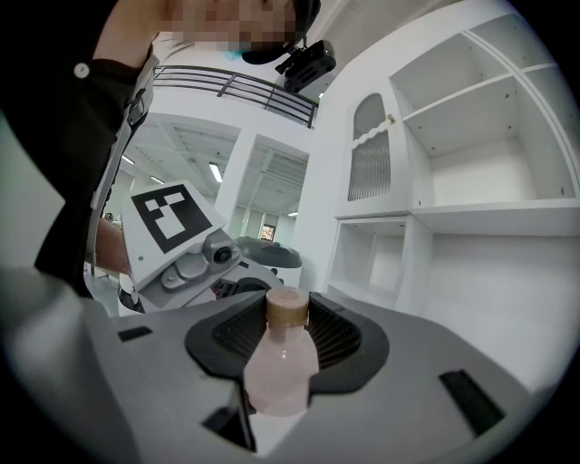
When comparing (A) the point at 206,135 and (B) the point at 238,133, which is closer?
(B) the point at 238,133

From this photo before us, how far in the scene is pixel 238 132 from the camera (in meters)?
1.558

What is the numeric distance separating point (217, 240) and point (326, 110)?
2283 mm

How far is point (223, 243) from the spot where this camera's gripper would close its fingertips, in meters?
0.063

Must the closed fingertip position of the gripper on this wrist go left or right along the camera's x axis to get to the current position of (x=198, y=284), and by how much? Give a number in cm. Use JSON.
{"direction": "left", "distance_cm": 6.4}

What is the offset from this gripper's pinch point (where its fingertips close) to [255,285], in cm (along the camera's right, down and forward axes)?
(-2.7, 0.5, 2.7)

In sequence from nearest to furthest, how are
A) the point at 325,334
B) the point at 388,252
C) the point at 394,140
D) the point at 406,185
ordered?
the point at 325,334, the point at 406,185, the point at 394,140, the point at 388,252

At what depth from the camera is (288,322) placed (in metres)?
0.097

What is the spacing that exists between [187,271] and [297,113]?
109.61 inches

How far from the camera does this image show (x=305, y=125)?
197.1 cm

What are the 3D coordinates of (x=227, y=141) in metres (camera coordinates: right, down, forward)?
(-1.145, -1.651, 2.176)

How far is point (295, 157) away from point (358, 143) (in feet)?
5.431

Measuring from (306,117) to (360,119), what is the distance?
83.52 inches

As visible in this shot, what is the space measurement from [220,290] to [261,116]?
7.186 ft

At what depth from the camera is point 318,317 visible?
94 millimetres

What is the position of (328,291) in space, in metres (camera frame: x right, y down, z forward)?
(0.161, 0.245, 0.508)

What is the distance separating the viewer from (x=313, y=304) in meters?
0.100

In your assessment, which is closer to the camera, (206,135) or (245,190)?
(206,135)

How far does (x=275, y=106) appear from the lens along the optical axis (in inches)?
72.08

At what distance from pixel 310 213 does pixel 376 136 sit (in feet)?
3.369

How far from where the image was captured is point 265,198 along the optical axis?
153.77 inches

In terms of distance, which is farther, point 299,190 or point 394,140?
point 299,190

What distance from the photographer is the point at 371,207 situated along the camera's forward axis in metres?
0.383

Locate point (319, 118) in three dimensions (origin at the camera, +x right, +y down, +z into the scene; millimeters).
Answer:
(480, -1723, 1737)

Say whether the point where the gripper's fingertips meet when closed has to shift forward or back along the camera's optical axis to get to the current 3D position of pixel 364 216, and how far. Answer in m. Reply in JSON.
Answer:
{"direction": "forward", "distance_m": 0.305}

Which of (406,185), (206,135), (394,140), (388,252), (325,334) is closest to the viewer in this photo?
(325,334)

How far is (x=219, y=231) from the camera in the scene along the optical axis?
4.63 inches
